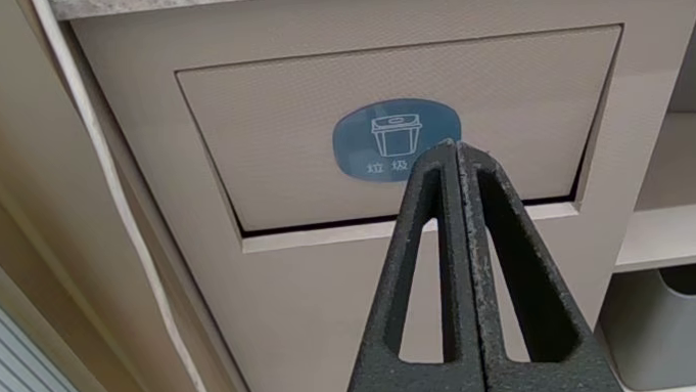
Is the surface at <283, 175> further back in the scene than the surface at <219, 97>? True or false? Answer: True
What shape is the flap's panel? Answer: The flap's panel is roughly rectangular.
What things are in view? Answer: A beige cabinet with a trash flap and blue label, a white cable, a shelf, a grey bin and a black gripper are in view.
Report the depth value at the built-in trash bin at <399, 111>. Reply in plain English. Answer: Maybe 0.491 m.
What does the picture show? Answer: A black gripper is in front of a beige cabinet's trash flap, which has a blue label with a bin icon on it.
